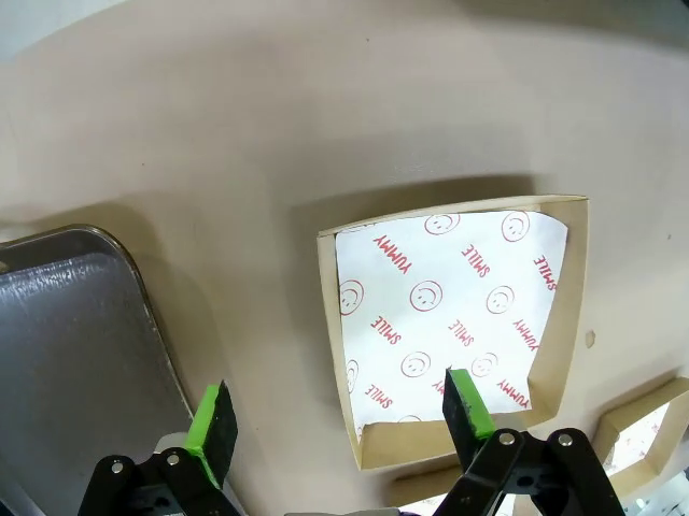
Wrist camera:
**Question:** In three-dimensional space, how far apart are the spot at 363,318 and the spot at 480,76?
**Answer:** 13.7 centimetres

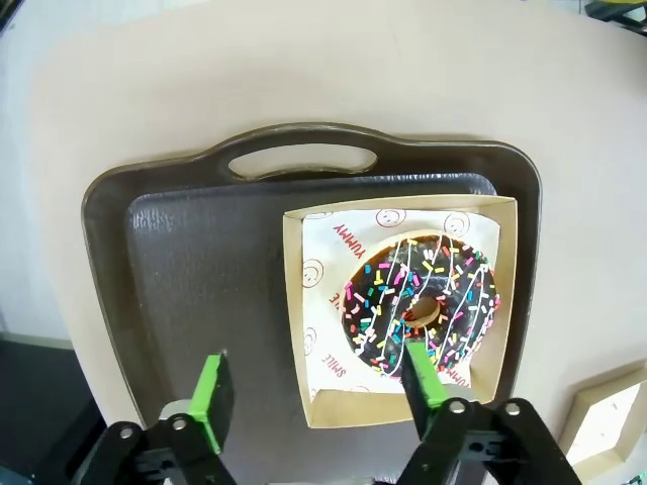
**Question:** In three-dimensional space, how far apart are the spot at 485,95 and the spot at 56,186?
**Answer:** 31.2 centimetres

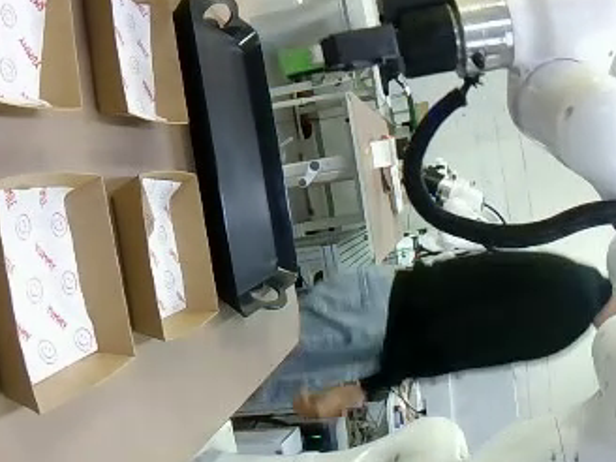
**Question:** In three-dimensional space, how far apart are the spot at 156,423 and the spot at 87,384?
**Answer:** 14.2 centimetres

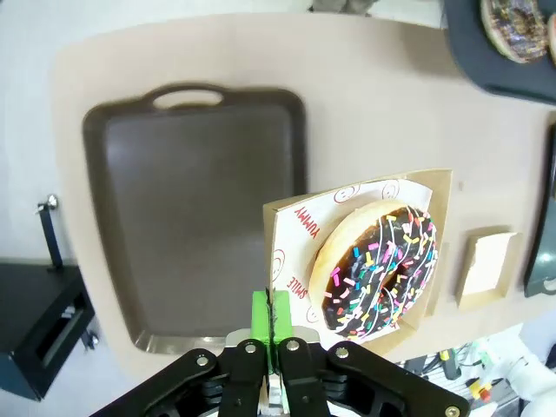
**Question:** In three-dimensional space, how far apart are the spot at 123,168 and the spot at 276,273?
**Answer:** 33.0 centimetres

